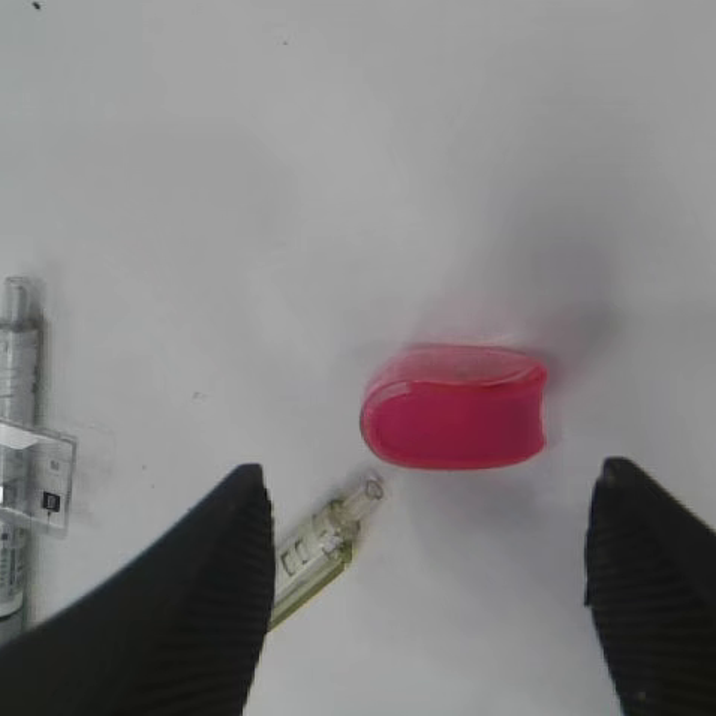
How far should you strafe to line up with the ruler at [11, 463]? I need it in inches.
Left 4.3 in

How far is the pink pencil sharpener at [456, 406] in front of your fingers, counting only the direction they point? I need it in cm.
2.9 cm

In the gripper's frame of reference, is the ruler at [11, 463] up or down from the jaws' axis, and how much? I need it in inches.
Down 1.6 in

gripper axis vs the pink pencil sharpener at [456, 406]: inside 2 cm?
Yes

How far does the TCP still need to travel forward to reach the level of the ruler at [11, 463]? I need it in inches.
2.6 in

